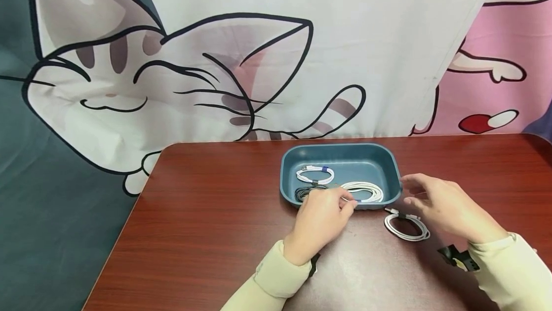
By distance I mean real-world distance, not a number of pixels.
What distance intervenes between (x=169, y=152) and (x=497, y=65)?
0.82m

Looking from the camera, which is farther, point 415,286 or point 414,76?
point 414,76

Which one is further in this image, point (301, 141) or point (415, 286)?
point (301, 141)

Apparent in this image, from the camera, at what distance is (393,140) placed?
1.967 ft

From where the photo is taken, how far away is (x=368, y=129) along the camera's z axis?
0.58m

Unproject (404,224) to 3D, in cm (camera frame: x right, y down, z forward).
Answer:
(26.1, 15.5, 44.9)

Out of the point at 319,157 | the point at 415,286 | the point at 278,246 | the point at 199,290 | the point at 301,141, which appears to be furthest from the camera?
the point at 301,141

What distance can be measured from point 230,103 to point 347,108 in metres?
0.27

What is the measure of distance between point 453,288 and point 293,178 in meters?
0.37

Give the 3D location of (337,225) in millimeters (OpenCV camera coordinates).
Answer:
(91, 114, 330)

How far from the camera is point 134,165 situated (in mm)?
585

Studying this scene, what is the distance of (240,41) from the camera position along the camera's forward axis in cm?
40.7

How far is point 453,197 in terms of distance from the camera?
30.2 centimetres

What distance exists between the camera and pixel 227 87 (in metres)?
0.49

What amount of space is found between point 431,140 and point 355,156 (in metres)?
0.22

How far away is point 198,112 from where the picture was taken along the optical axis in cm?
58.3

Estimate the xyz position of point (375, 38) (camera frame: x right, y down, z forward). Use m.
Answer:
(0.167, -0.215, 0.377)

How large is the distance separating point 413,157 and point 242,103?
1.452ft

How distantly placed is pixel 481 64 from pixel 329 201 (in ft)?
1.35

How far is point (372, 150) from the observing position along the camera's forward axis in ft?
1.77

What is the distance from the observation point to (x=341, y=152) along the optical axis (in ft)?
1.82

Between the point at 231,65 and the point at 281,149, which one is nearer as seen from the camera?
the point at 231,65

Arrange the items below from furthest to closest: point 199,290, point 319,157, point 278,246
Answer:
1. point 319,157
2. point 199,290
3. point 278,246
